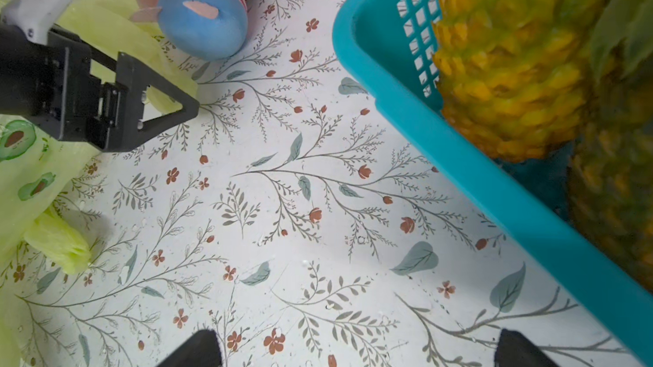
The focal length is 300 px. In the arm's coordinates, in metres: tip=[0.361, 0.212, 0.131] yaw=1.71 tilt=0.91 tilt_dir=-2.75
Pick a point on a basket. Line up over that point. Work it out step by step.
Basket: at (488, 193)
Where the gripper would land: (414, 333)
Gap right in the image: about 0.047 m
Gap up in the image: about 0.050 m
Image right, in the arm's axes = (cos(yaw), sin(yaw)) = (cos(1.71), sin(1.71)) = (-0.139, 0.990)
Image up, in the arm's axes = (-sin(yaw), cos(yaw)) = (-0.990, -0.139)
Move = gap right * image right + gap up * image up = 0.047 * (-0.139, 0.990) + 0.050 * (-0.990, -0.139) = (-0.056, 0.040) m
Goal = tip + move = (0.361, 0.212) + (-0.056, 0.040) = (0.305, 0.252) m
Length of the move = sqrt((-0.056)^2 + 0.040^2) = 0.069 m
Lined up before moving (within 0.02 m)? 0.069 >= 0.02, so no
